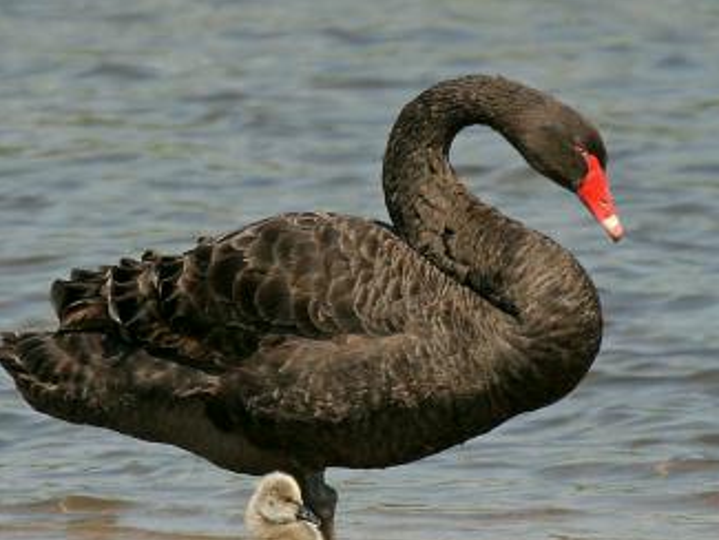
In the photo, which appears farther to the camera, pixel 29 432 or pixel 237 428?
pixel 29 432

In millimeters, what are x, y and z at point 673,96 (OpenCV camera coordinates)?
(1797, -993, 32185)

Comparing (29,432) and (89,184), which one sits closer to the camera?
(29,432)

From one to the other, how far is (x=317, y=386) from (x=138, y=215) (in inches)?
454

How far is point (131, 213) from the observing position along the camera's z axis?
27891 millimetres

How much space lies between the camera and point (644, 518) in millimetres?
18719

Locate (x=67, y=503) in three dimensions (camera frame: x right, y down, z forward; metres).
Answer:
(-1.01, 0.81, 19.44)

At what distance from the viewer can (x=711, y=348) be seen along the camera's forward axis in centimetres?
2289

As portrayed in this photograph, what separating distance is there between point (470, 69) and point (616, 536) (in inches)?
620

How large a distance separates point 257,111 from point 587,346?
16.2 m

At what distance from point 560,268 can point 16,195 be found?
1260cm

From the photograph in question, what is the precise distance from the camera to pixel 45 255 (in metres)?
26.5

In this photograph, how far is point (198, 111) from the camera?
3268cm

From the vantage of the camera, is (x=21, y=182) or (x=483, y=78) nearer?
(x=483, y=78)

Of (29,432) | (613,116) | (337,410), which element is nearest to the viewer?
(337,410)

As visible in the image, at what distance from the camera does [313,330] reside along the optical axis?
54.3 ft

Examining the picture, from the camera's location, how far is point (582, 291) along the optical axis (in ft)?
54.0

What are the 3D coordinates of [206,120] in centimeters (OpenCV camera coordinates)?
(-88, -86, 3230)

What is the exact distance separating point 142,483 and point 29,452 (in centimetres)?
104

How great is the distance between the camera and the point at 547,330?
16292mm

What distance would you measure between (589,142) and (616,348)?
5.72 m

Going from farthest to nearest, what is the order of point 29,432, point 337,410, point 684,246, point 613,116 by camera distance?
point 613,116 → point 684,246 → point 29,432 → point 337,410

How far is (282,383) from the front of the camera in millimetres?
16406
